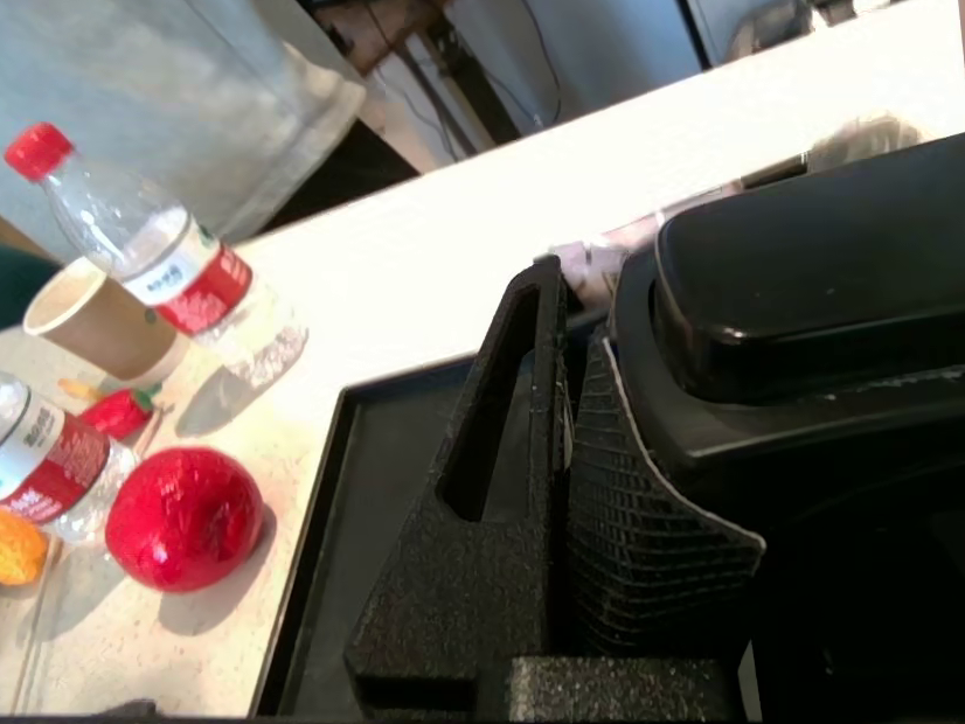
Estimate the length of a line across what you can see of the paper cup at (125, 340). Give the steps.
Real size ≈ 11.8 cm
Edges: (43, 288), (175, 372)
Apparent size = √((175 - 43)² + (372 - 288)²) = 156 px
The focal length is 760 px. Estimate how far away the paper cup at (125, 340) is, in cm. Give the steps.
Distance = focal length × real size / apparent size = 760 × 11.8 / 156 = 57.5 cm
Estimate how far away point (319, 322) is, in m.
0.563
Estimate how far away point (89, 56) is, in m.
0.662
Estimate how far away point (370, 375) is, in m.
0.497
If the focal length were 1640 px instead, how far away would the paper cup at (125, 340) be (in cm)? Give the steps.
Distance = focal length × real size / apparent size = 1640 × 11.8 / 156 = 124.1 cm
